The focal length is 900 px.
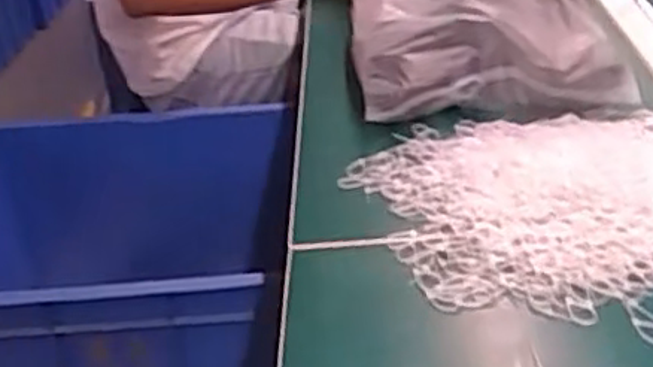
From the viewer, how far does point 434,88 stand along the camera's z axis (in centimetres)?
80.1

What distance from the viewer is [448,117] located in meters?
0.820

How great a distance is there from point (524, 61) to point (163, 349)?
48.2 centimetres

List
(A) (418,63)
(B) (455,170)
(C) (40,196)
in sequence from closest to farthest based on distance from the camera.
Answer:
(B) (455,170) < (A) (418,63) < (C) (40,196)

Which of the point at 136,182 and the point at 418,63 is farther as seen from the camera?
the point at 136,182

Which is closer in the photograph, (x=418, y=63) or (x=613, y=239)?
(x=613, y=239)

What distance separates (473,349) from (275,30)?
87.9cm

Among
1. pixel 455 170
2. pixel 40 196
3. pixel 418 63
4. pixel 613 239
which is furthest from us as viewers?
pixel 40 196

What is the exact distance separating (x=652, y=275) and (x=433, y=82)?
287 mm

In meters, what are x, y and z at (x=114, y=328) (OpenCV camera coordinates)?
(-0.219, 0.150, 0.940)

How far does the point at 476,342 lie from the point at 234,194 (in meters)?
0.784

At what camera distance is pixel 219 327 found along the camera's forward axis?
3.109 feet

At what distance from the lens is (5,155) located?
126.5 cm

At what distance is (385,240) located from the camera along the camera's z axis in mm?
659

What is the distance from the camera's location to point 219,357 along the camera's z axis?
0.975 meters

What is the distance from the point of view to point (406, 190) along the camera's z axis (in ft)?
2.340

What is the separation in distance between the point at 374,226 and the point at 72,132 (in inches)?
28.05

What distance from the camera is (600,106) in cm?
79.5

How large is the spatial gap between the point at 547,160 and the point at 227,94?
0.778 metres

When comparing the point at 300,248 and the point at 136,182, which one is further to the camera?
the point at 136,182

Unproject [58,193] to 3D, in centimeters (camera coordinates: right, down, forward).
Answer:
(-37.9, 1.3, 129.1)

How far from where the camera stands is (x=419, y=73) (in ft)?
2.624

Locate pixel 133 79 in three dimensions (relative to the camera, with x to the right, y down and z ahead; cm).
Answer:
(-30.7, -16.6, 144.2)
